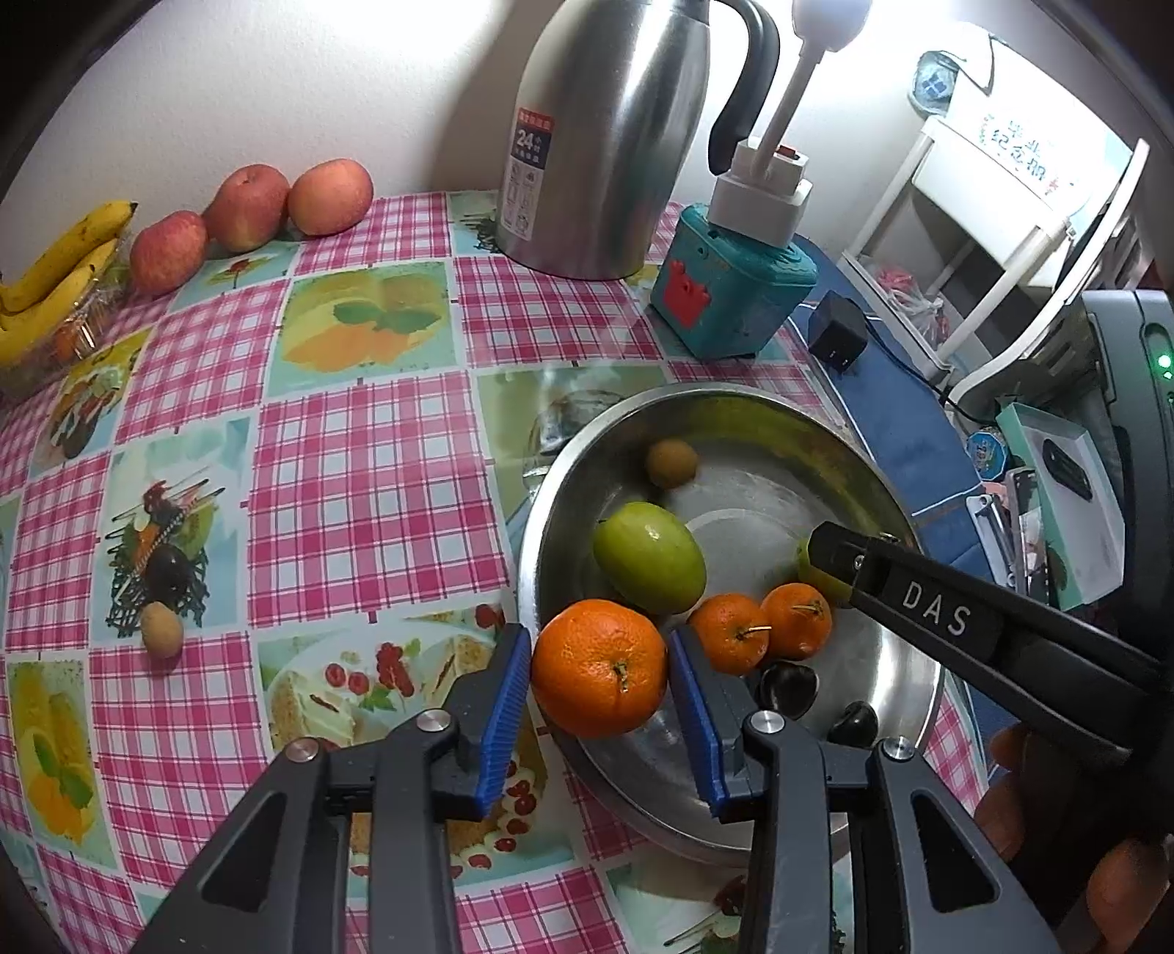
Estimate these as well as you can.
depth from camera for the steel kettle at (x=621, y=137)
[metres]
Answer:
0.204 metres
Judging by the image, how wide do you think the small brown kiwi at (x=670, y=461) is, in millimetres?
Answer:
27 millimetres
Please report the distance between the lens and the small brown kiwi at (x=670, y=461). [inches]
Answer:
8.4 inches
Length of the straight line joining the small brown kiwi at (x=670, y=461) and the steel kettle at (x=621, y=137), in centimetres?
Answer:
20.7 centimetres
